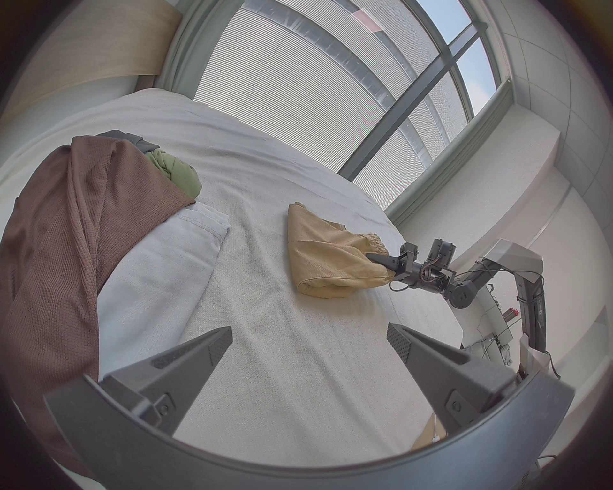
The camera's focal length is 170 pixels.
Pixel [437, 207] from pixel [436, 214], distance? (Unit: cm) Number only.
9.3
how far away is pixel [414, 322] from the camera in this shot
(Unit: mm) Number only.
422
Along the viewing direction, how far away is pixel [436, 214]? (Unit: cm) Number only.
163.8
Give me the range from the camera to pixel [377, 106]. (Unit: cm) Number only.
105.2
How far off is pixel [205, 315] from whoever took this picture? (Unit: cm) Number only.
16.3
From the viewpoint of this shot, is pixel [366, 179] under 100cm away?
No
